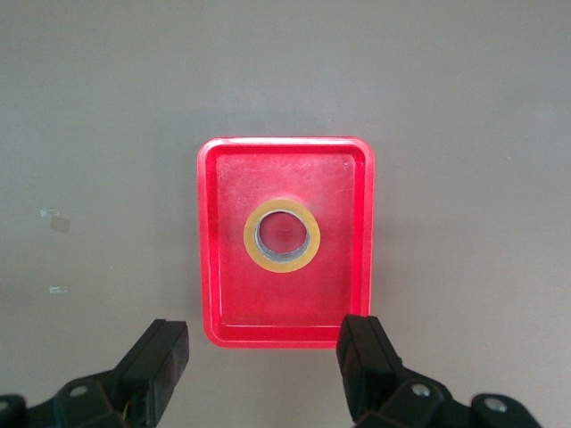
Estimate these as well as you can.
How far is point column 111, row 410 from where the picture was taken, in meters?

0.107 m

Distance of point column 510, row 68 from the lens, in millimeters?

518 mm

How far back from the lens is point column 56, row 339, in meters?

0.589 m

